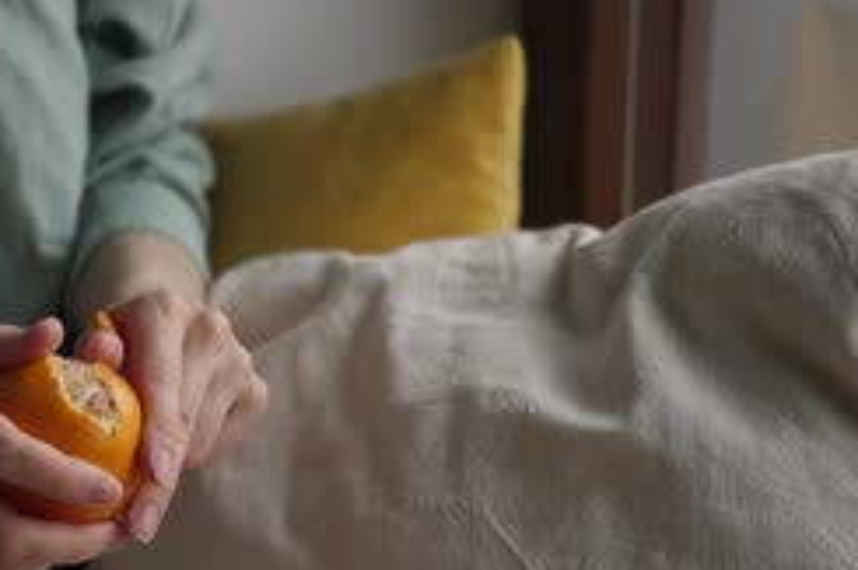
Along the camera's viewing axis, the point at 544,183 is 196.1 cm out.
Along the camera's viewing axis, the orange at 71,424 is 120.8 cm out.
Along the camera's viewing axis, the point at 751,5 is 178.5 cm out.
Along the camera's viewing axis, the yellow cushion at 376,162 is 164.7 cm out.
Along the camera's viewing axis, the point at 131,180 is 157.5 cm out.
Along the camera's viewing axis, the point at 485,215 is 165.1 cm out.
